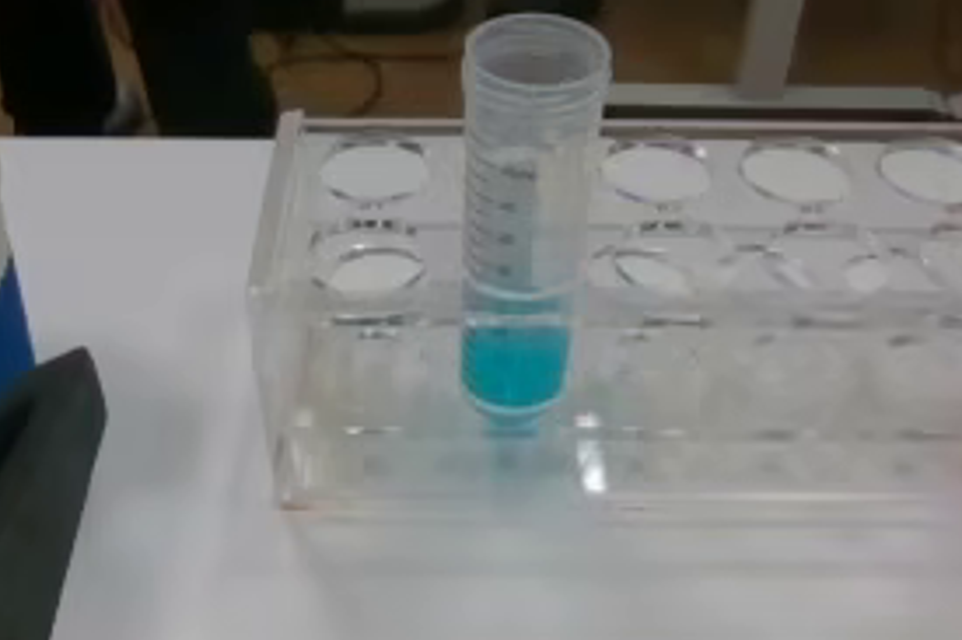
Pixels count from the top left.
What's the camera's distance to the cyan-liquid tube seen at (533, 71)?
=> That's 23.6cm.
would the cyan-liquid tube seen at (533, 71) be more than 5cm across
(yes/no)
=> No.
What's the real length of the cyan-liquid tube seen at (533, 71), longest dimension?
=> I'd put the cyan-liquid tube seen at (533, 71) at 9.9cm.
